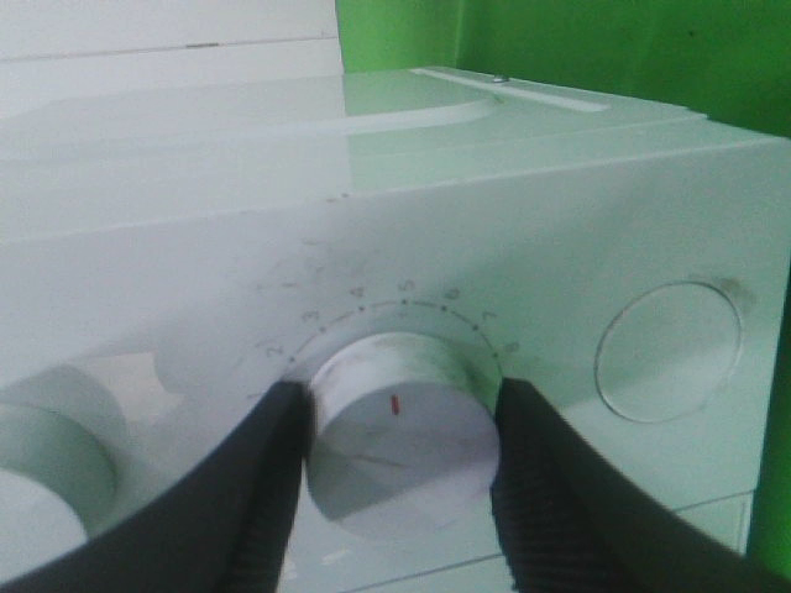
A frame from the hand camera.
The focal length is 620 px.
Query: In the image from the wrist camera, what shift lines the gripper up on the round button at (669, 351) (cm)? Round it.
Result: For the TCP to aim directly at the round button at (669, 351), the required in-plane correction is 6 cm to the right and 1 cm up.
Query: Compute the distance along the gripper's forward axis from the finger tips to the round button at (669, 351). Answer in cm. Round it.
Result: The gripper's remaining advance to be level with the round button at (669, 351) is 1 cm.
